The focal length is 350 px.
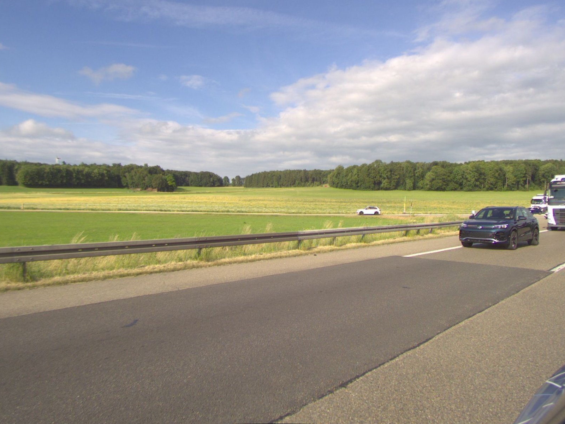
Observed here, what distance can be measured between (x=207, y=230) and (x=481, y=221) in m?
30.1

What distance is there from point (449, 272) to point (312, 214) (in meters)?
58.9

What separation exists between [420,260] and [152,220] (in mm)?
50556

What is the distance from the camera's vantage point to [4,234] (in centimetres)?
3418

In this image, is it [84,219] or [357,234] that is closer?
[357,234]

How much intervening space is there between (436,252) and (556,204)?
1859 cm

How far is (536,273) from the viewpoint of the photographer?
8128mm

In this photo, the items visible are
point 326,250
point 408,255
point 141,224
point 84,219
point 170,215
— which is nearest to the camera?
point 408,255

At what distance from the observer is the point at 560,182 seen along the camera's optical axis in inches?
968

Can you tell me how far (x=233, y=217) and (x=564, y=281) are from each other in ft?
188

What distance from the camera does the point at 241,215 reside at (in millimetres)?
68596

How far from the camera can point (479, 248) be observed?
43.7 ft

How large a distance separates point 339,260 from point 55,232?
35.9 m

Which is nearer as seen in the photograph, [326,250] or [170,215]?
[326,250]

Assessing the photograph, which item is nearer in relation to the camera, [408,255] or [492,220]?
[408,255]

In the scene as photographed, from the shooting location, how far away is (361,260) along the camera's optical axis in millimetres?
10189

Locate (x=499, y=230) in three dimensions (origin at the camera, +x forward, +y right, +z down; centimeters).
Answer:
(1315, 802, 66)

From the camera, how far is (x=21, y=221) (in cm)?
5105

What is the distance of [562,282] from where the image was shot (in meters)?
7.18

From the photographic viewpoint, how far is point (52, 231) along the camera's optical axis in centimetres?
3717

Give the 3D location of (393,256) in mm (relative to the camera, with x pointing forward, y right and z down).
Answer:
(11380, 3564, 1366)

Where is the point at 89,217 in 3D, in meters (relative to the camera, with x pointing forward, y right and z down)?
(61.97, -34.51, 0.95)

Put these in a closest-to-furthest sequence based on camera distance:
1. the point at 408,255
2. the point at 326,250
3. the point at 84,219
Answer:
the point at 408,255 < the point at 326,250 < the point at 84,219
